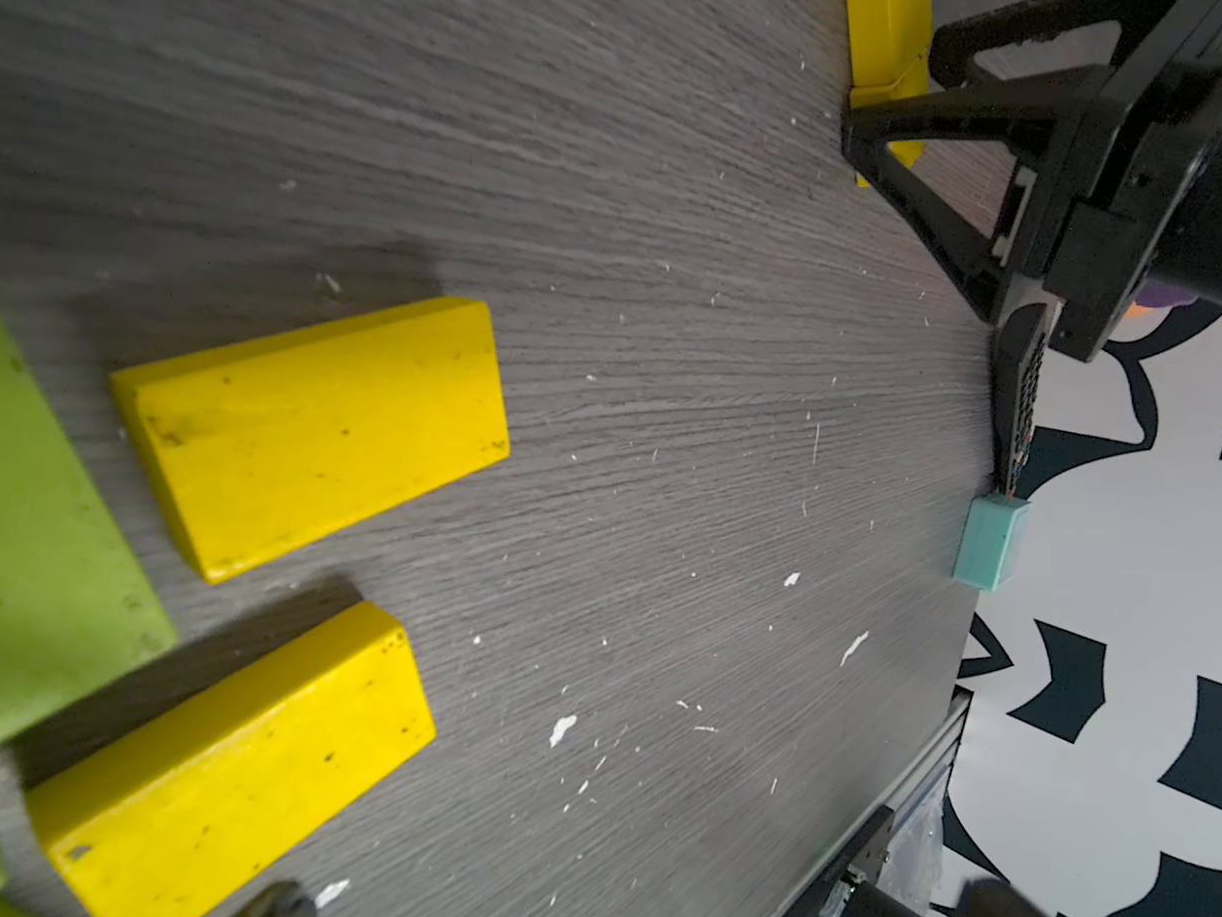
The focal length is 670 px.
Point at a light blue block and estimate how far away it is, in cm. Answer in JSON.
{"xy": [988, 551], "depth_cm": 49.3}
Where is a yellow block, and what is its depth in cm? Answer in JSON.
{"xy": [288, 434], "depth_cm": 10.6}
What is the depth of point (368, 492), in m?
0.119
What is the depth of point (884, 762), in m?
0.504
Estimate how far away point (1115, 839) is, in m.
0.619
